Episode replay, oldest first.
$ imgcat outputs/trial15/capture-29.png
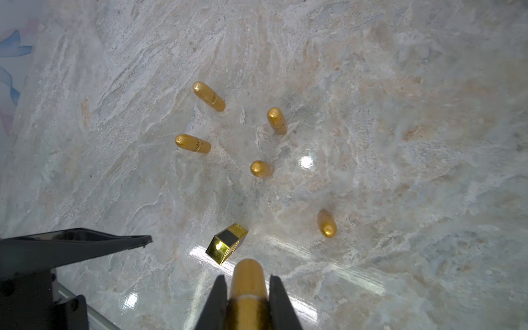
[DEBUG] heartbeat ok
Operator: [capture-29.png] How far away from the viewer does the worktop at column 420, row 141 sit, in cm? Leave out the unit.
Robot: 27
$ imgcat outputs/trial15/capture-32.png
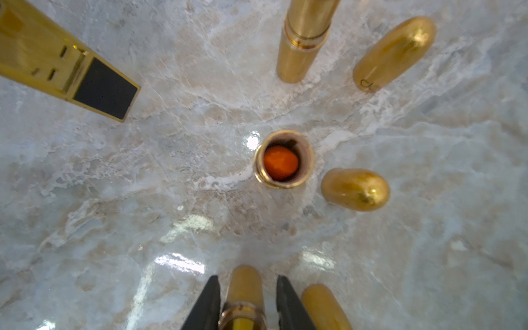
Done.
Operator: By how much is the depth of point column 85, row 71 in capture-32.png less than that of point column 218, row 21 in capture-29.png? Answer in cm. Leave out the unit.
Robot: 25
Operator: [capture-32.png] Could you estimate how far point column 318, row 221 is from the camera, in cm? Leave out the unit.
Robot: 12
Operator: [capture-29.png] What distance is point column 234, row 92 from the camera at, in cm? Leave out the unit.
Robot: 32
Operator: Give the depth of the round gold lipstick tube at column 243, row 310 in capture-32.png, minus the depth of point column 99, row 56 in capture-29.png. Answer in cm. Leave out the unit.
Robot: -31
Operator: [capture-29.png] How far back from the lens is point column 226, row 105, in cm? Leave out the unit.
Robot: 32
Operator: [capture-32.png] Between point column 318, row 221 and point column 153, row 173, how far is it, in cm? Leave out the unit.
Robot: 10
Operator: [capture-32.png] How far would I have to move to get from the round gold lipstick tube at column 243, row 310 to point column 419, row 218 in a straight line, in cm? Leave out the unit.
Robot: 11
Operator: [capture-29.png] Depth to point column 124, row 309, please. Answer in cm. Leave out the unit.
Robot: 34
